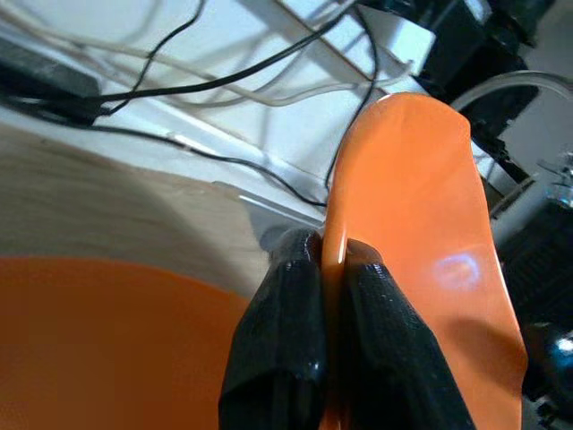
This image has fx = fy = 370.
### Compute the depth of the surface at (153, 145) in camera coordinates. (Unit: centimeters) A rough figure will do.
Somewhere near 40 cm.

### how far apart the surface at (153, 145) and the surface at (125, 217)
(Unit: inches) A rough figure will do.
I'd say 5 in.

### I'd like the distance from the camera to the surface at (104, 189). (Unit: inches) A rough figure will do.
Maybe 12 in.

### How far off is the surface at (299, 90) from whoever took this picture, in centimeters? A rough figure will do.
47 cm.

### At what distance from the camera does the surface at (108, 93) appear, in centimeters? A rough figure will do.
The camera is 38 cm from the surface at (108, 93).

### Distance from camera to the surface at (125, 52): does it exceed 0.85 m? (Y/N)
N

